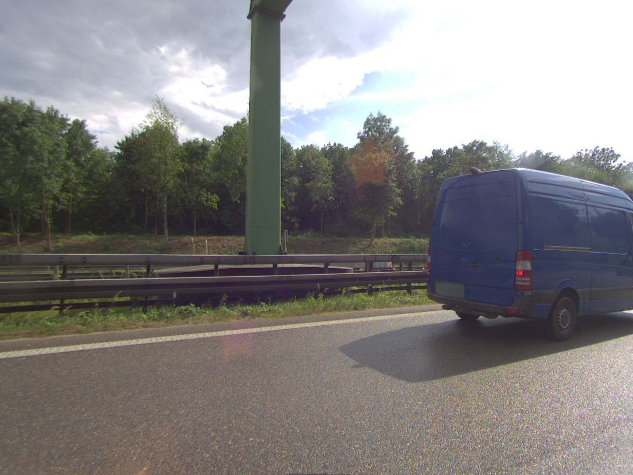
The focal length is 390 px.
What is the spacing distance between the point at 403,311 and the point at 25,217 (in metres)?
53.1

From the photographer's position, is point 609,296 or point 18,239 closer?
point 609,296

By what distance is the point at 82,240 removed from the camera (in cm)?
4666

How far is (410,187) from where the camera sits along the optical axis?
231 ft

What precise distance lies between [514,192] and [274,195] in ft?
17.9

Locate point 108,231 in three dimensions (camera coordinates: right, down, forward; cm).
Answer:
(-3169, -83, 5966)

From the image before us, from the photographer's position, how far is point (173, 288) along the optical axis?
23.8ft

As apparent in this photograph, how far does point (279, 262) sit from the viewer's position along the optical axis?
8980 millimetres

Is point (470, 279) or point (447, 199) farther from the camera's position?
point (447, 199)

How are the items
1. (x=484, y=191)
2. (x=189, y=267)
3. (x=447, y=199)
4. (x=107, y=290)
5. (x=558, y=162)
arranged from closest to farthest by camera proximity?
(x=484, y=191)
(x=447, y=199)
(x=107, y=290)
(x=189, y=267)
(x=558, y=162)

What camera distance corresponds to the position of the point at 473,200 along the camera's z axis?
580 centimetres

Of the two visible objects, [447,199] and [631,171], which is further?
[631,171]

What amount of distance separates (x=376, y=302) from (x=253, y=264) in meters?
2.92

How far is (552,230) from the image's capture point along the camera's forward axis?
6.03 metres

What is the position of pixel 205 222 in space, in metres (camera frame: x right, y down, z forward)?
(-20.72, -2.68, 72.99)

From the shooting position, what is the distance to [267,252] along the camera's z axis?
9.33 metres

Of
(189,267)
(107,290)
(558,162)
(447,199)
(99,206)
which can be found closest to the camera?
(447,199)

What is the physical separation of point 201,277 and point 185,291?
1.34 ft

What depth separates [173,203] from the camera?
190ft

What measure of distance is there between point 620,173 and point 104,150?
281ft

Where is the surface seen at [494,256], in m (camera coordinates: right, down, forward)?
(2.53, 0.26, 5.51)

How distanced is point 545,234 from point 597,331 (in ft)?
7.31

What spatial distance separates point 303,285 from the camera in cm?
861
